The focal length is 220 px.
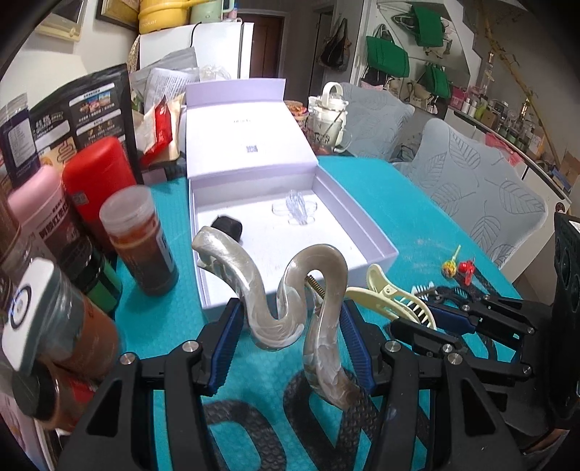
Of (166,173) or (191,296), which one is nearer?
(191,296)

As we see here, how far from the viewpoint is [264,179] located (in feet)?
1.17

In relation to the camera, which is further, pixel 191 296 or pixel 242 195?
pixel 242 195

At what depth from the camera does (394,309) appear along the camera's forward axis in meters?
0.14

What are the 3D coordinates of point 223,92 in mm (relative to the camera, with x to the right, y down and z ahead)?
(-140, -328, 383)

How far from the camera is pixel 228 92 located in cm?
38.7

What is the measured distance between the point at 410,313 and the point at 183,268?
255 mm

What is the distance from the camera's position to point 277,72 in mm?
2942

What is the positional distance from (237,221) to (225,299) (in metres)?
0.10

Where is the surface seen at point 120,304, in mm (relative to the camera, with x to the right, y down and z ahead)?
(-209, 73, 211)

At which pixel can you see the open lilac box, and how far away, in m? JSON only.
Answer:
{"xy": [377, 250], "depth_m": 0.275}

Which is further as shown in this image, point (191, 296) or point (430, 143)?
point (430, 143)

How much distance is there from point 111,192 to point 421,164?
72.1 centimetres

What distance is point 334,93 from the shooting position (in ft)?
1.73

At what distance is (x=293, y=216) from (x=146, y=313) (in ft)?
0.83

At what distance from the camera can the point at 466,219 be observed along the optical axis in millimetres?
454

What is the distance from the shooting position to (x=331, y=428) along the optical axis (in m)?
0.15

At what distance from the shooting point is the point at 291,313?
10.4 centimetres
